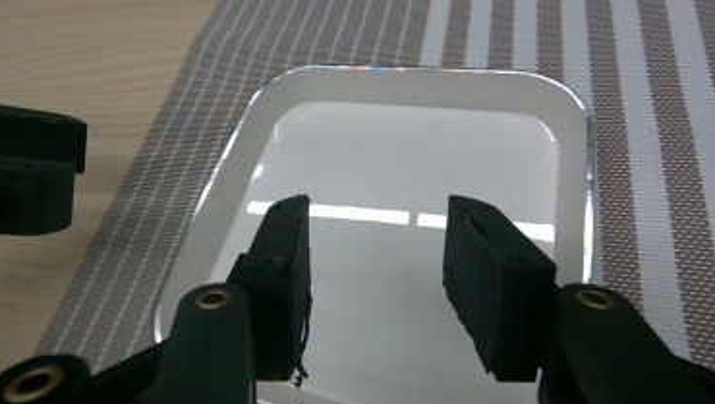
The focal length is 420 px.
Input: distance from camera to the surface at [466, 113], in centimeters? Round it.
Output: Approximately 20cm.
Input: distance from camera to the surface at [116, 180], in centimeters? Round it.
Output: Approximately 23cm.
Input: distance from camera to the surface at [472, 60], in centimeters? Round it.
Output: Approximately 21cm.
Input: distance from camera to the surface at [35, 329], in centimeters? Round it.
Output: Approximately 19cm.
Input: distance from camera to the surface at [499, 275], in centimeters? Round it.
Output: Approximately 7cm.
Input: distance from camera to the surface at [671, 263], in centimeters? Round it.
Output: Approximately 15cm.
